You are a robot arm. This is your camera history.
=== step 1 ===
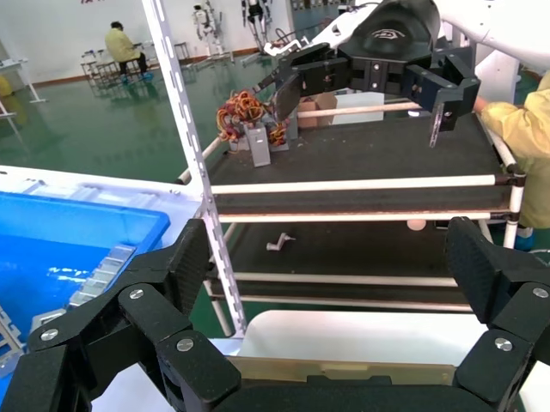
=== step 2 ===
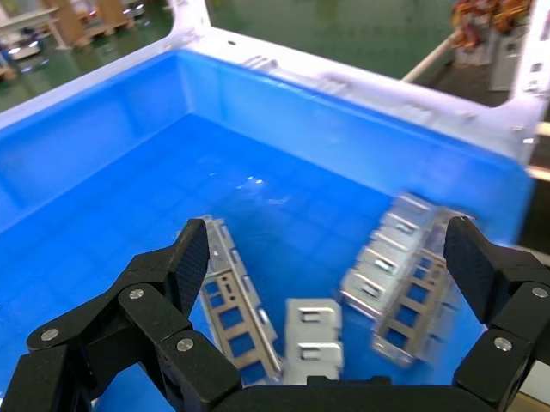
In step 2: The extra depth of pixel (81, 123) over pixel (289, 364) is 143 millimetres.
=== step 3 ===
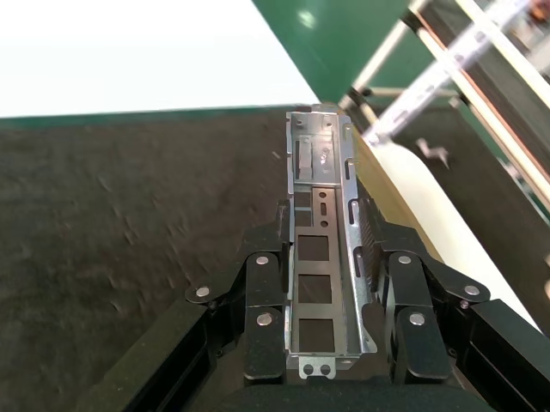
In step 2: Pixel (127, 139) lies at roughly 423 millimetres from the camera.
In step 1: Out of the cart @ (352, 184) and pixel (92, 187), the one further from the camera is the cart @ (352, 184).
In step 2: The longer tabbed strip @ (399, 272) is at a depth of 275 millimetres.
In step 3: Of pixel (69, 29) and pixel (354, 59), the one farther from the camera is pixel (354, 59).
